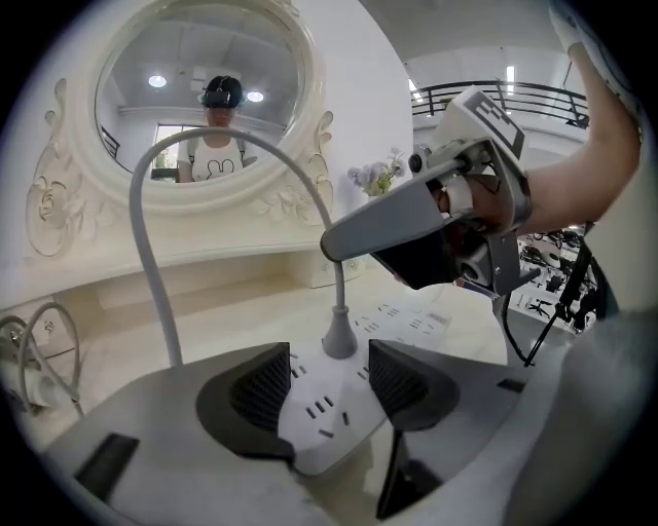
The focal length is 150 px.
The direct distance between the plug at (339, 339) and pixel (257, 386) works out to 6.6cm.
Along the camera's viewing axis, the plug at (339, 339) is 10.8cm out.
Of pixel (354, 134) and pixel (230, 181), the lower depth value goes to pixel (230, 181).
